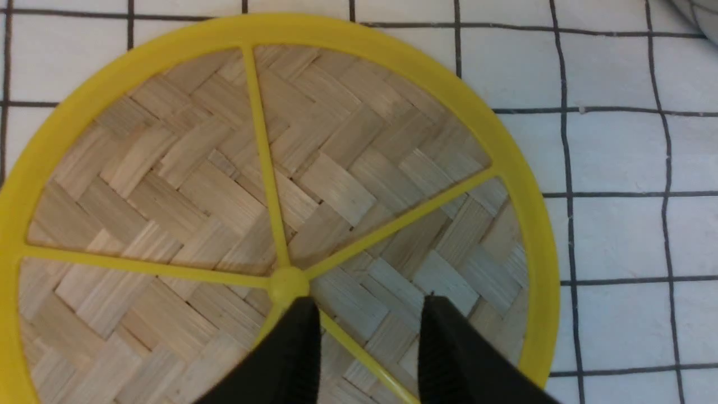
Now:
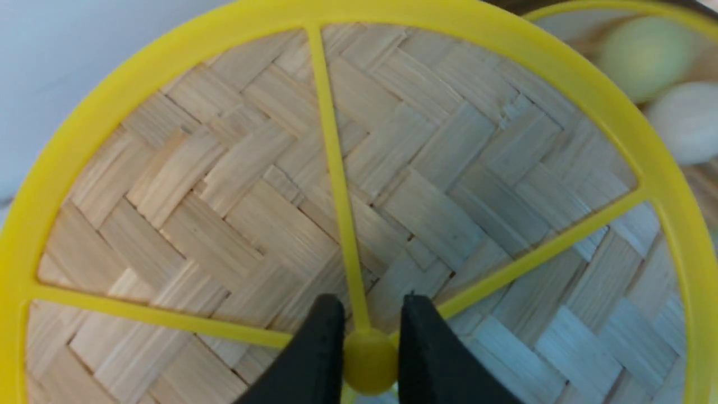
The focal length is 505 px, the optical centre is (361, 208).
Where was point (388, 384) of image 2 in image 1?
moved
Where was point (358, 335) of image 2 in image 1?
moved
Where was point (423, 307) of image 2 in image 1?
on the gripper
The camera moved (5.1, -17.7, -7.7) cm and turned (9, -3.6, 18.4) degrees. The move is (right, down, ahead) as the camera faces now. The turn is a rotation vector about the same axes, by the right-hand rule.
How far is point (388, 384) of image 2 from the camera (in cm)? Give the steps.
Same point in image 1: it moved, so can't triangulate
Depth ≈ 11.6 cm
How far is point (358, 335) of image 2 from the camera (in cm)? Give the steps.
Same point in image 1: it moved, so can't triangulate
Depth ≈ 12.2 cm
